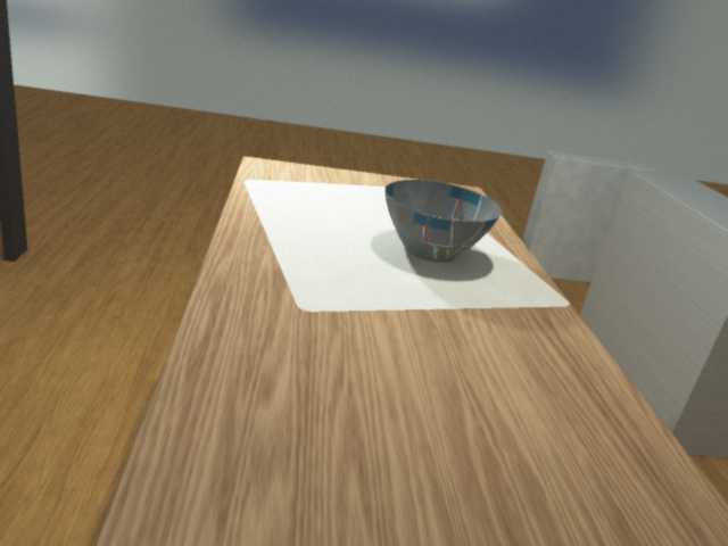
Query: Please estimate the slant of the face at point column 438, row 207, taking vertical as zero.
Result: 29°.
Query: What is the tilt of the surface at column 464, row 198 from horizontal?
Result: 70°.
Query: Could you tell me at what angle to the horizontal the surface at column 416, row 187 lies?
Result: 73°.
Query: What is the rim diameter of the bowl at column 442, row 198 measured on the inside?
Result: 7.8 inches.
